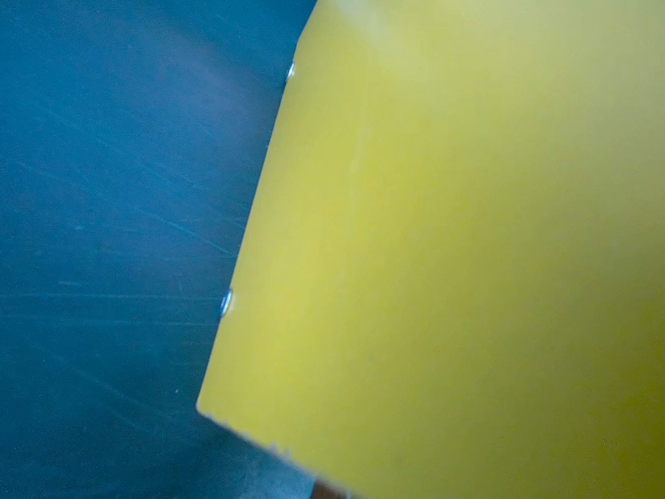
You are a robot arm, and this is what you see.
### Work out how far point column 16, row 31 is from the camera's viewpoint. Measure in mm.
108

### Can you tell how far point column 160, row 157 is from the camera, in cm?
11.9

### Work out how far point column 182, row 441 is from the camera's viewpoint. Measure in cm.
9.4

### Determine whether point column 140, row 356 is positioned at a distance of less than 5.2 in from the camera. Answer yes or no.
Yes

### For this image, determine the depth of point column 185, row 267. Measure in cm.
11.2

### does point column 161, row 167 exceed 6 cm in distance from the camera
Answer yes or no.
Yes

